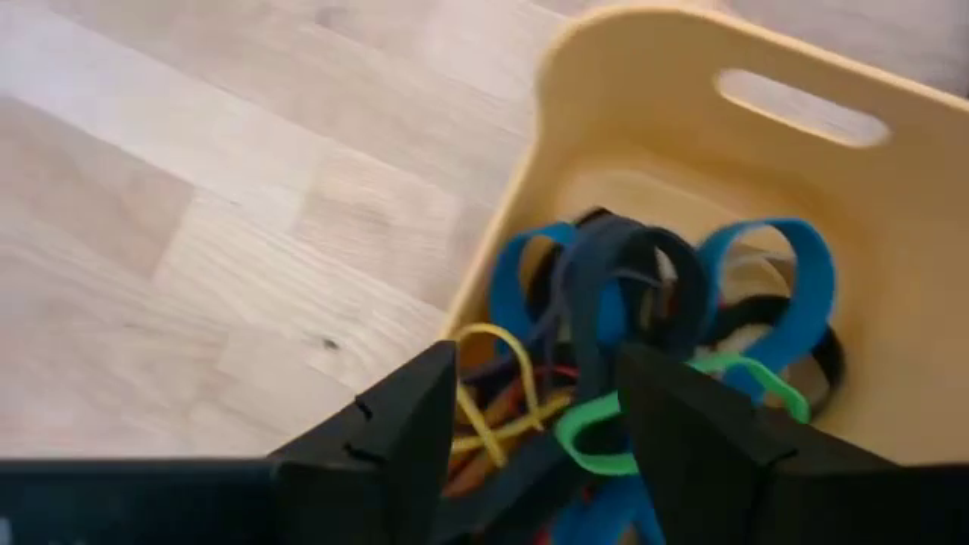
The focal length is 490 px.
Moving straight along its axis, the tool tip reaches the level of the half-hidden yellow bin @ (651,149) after 95 millimeters.
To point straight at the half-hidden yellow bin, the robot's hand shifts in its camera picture up.
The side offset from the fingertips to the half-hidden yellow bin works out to 52 millimeters right.
